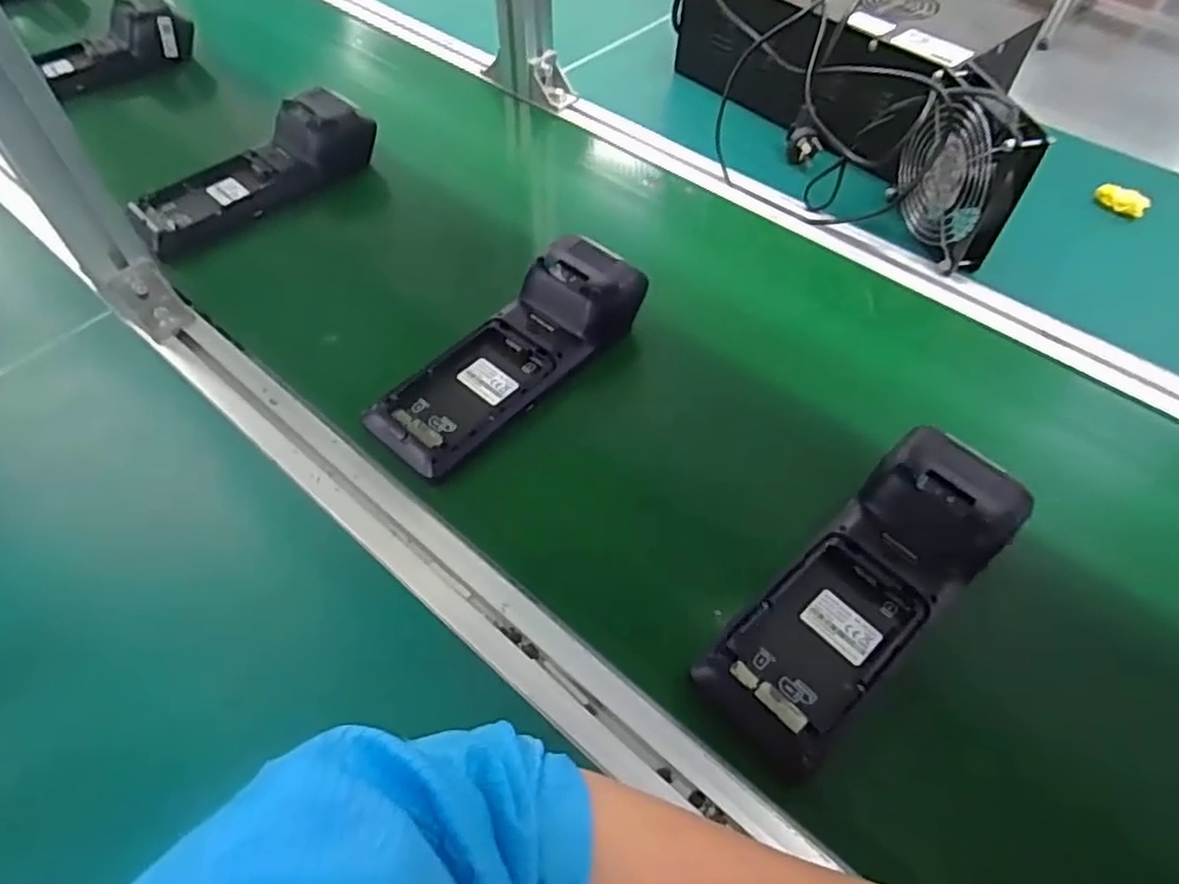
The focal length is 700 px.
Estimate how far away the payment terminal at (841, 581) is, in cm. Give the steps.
Endpoints: (982, 456), (744, 734)
Physical size ~ 20.6 cm
Size in the image = sqrt((982 - 744)**2 + (734 - 456)**2) = 366 px
Depth = focal length * physical size / size in the image = 700 * 20.6 / 366 = 39.4 cm
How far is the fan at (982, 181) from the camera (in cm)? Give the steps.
Endpoints: (995, 83), (910, 236)
Physical size ~ 14.3 cm
Size in the image = sqrt((995 - 910)**2 + (236 - 83)**2) = 175 px
Depth = focal length * physical size / size in the image = 700 * 14.3 / 175 = 57.2 cm
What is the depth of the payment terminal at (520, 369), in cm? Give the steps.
Endpoints: (400, 459), (624, 258)
Physical size ~ 21.6 cm
Size in the image = sqrt((624 - 400)**2 + (459 - 258)**2) = 301 px
Depth = focal length * physical size / size in the image = 700 * 21.6 / 301 = 50.2 cm
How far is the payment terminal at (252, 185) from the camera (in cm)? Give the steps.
Endpoints: (135, 229), (369, 116)
Physical size ~ 23.5 cm
Size in the image = sqrt((369 - 135)**2 + (229 - 116)**2) = 260 px
Depth = focal length * physical size / size in the image = 700 * 23.5 / 260 = 63.3 cm
